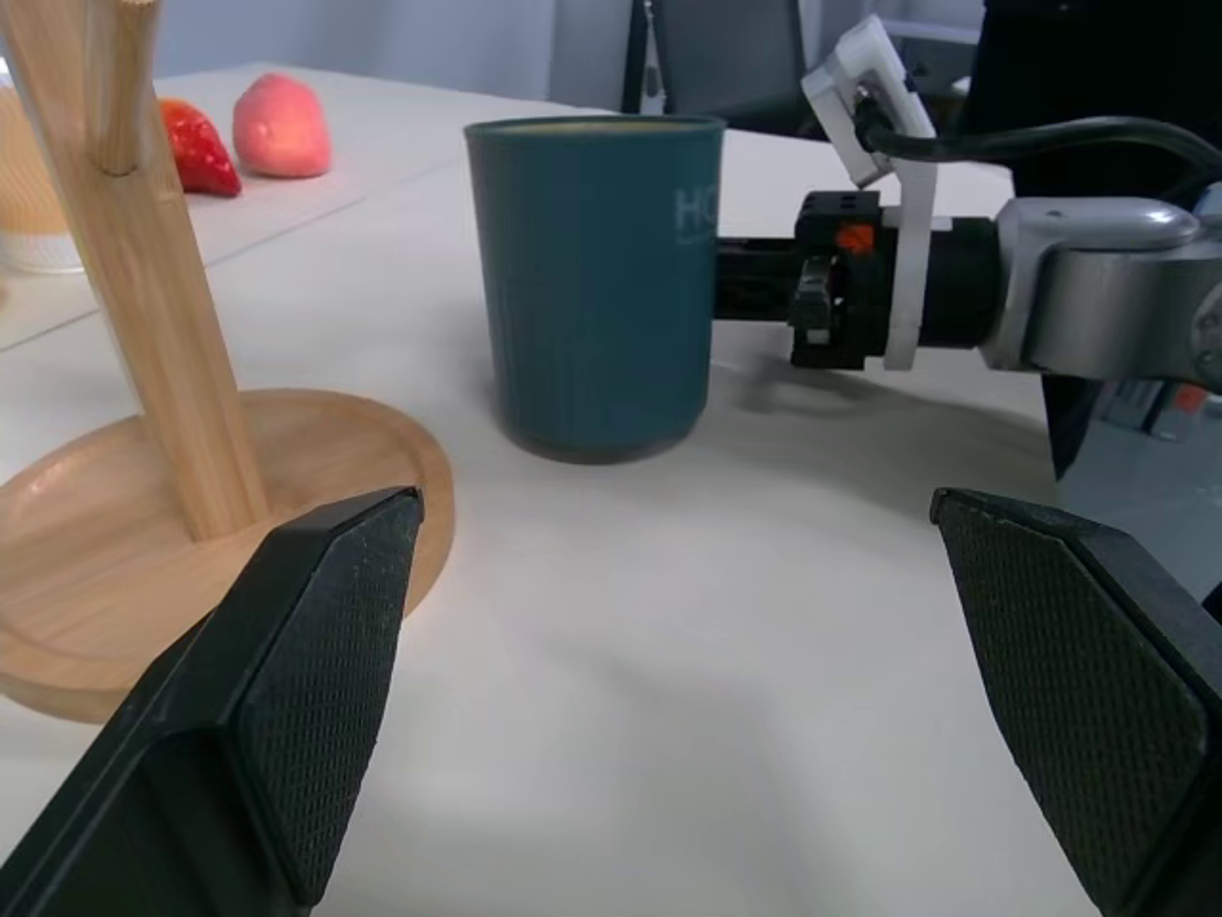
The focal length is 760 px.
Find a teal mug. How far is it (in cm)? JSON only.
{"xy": [596, 287], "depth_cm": 22.1}
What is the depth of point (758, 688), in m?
0.183
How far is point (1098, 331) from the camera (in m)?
0.244
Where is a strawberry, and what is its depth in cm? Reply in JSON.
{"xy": [197, 148], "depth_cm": 44.8}
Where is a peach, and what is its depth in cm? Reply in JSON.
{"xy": [283, 128], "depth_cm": 48.6}
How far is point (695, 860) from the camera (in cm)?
14.8
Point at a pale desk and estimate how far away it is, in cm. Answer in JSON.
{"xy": [764, 650], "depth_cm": 19.3}
